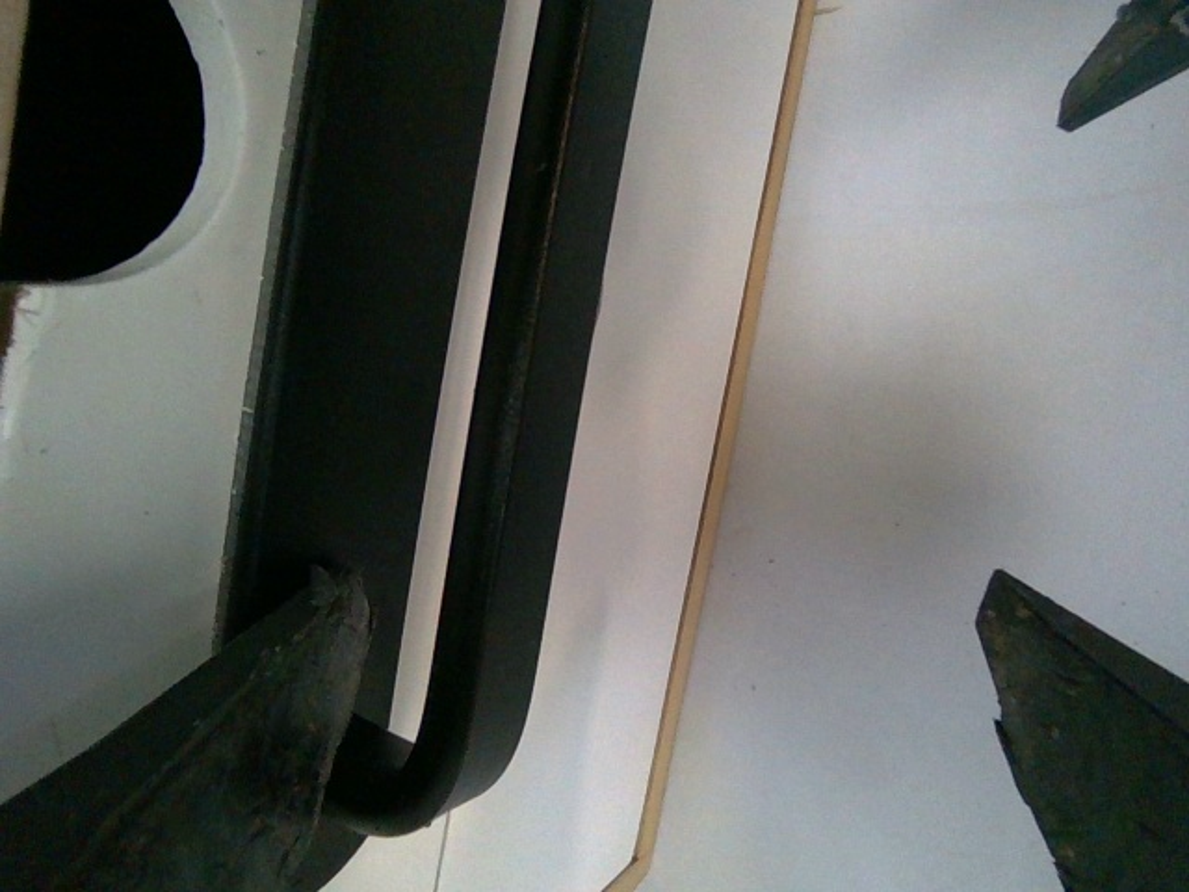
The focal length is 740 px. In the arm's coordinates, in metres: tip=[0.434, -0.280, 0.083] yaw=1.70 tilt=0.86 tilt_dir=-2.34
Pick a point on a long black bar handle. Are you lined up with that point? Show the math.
Long black bar handle: at (504, 428)
Where the gripper would land if lowered vertically: (898, 569)
Offset right in the picture ≈ -0.004 m
Offset up in the picture ≈ 0.019 m
Picture right, in the arm's axes = (cos(yaw), sin(yaw)) = (cos(1.70), sin(1.70)) = (-0.129, 0.992)
Picture up, in the arm's axes = (-sin(yaw), cos(yaw)) = (-0.992, -0.129)
Move = offset right · picture right + offset up · picture up = -0.004 · (-0.129, 0.992) + 0.019 · (-0.992, -0.129) = (-0.018, -0.006) m
New position = tip + move = (0.434, -0.280) + (-0.018, -0.006) = (0.416, -0.286) m
Distance to move = √((-0.018)² + (-0.006)²) = 0.019 m
Lined up (within 0.02 m)? 0.019 < 0.02, so yes
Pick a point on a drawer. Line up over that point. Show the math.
Drawer: at (112, 467)
Where the gripper would land if lowered vertically: (898, 569)
Offset right in the picture ≈ -0.039 m
Offset up in the picture ≈ 0.013 m
Picture right, in the arm's axes = (cos(yaw), sin(yaw)) = (cos(1.70), sin(1.70)) = (-0.129, 0.992)
Picture up, in the arm's axes = (-sin(yaw), cos(yaw)) = (-0.992, -0.129)
Move = offset right · picture right + offset up · picture up = -0.039 · (-0.129, 0.992) + 0.013 · (-0.992, -0.129) = (-0.008, -0.040) m
New position = tip + move = (0.434, -0.280) + (-0.008, -0.040) = (0.426, -0.320) m
Distance to move = √((-0.008)² + (-0.040)²) = 0.041 m
Lined up before the move (within 0.02 m)? 0.041 ≥ 0.02, so no
